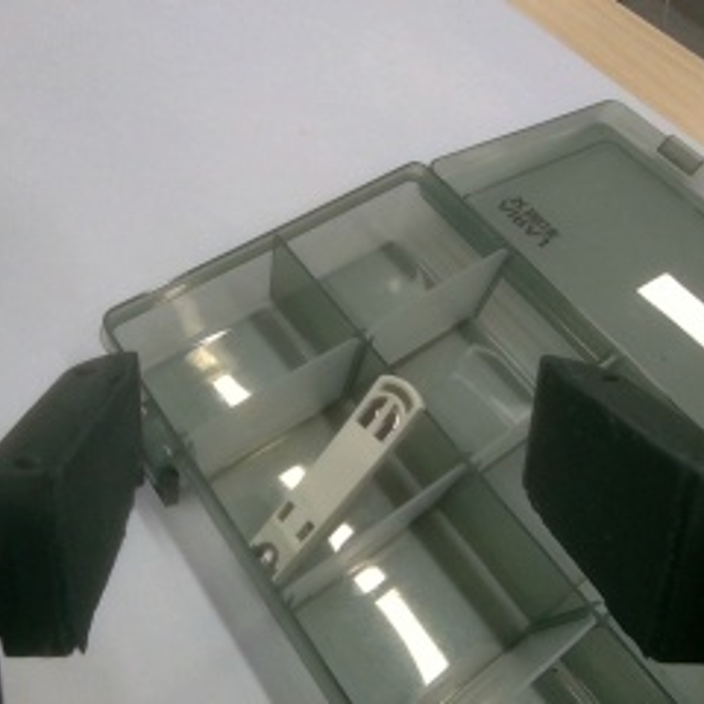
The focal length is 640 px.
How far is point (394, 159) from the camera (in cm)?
29.1
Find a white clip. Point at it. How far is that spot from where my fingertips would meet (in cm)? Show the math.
Where the fingertips would meet: at (327, 389), depth ≈ 11.2 cm
White clip: at (297, 526), depth ≈ 18.2 cm
Forward = object depth - fingertip depth = 18.2 - 11.2 = 7.0 cm
Right of the fingertips ≈ -0.3 cm
Down from the fingertips ≈ 4.3 cm
Straight-line distance = √(forward² + right² + down²) = √(7.0² + (-0.3)² + 4.3²) = 8.2 cm
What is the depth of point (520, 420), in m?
0.207
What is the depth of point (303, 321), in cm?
22.6
